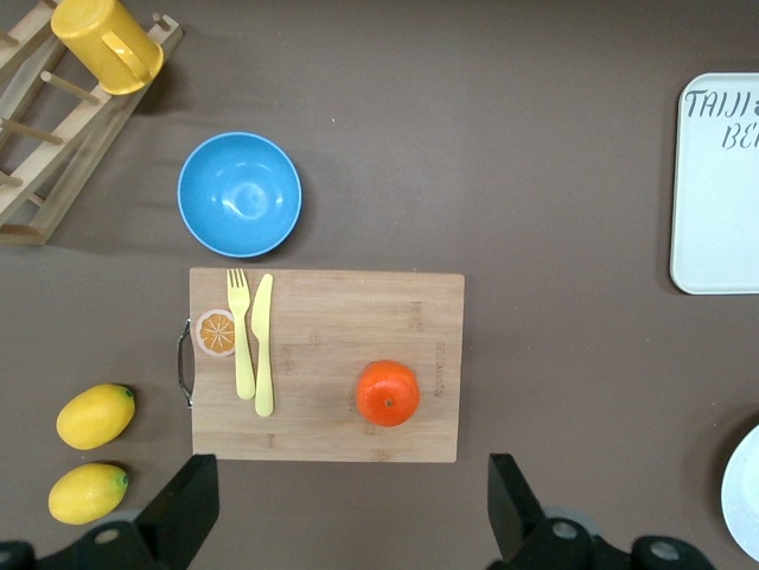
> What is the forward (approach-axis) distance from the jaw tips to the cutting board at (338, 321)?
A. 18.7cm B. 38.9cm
B.
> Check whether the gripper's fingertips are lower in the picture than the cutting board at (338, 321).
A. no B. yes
B.
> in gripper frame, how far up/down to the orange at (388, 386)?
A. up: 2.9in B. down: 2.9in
B.
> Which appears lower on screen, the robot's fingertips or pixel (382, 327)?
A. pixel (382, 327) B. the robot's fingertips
B.
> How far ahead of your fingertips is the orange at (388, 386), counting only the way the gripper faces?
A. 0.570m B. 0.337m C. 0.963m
B.
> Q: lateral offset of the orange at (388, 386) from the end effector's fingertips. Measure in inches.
right: 0.6in
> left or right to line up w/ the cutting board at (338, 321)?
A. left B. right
A.
